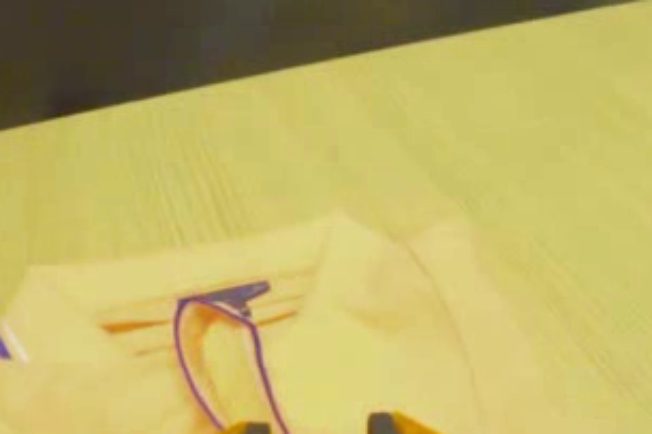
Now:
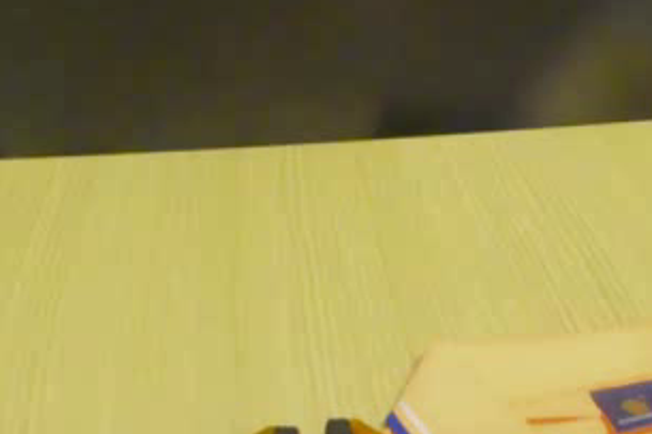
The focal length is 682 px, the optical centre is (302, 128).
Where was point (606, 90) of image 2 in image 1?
[261, 45]
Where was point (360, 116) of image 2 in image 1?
[28, 104]
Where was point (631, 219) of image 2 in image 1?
[275, 155]
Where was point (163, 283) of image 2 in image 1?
out of view
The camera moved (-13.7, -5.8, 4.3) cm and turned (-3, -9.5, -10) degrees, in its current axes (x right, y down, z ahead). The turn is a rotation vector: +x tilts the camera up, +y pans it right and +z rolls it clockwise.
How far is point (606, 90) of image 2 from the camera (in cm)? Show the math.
Same point in image 1: (261, 45)
Lens distortion: too large to triangulate
Depth ≈ 41.7 cm
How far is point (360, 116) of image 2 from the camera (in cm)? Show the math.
Same point in image 1: (28, 104)
Lens distortion: too large to triangulate
Depth ≈ 41.0 cm
